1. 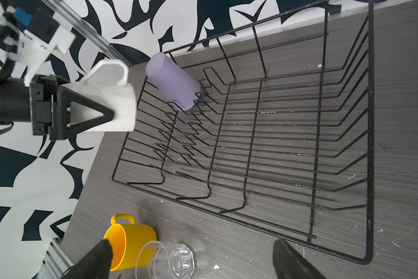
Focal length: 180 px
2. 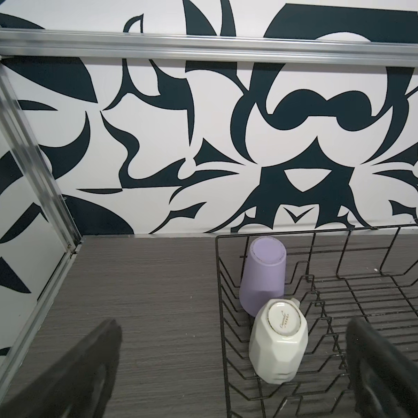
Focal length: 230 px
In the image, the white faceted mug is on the right.
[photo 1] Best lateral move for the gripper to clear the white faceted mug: right.
